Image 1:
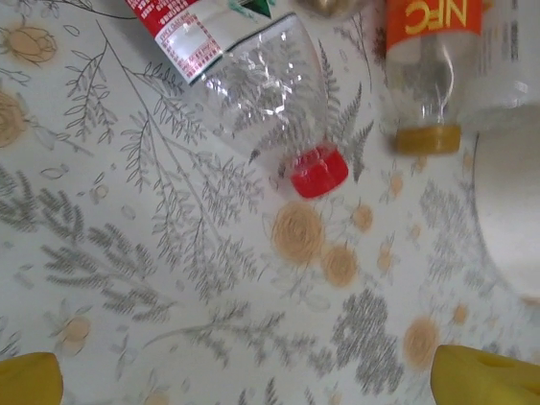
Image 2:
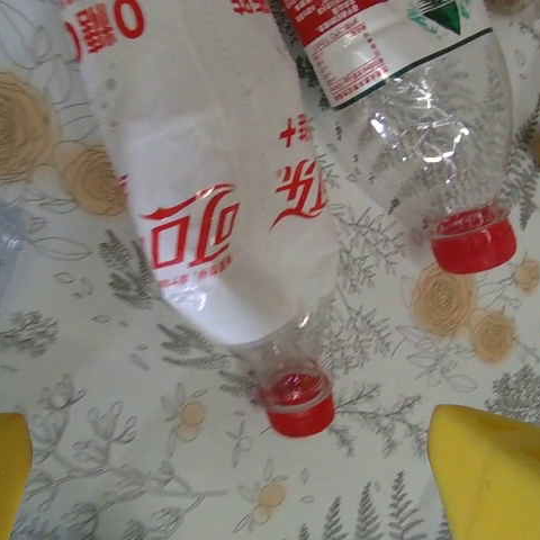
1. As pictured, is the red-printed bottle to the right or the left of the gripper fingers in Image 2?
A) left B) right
B) right
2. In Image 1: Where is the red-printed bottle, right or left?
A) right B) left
A) right
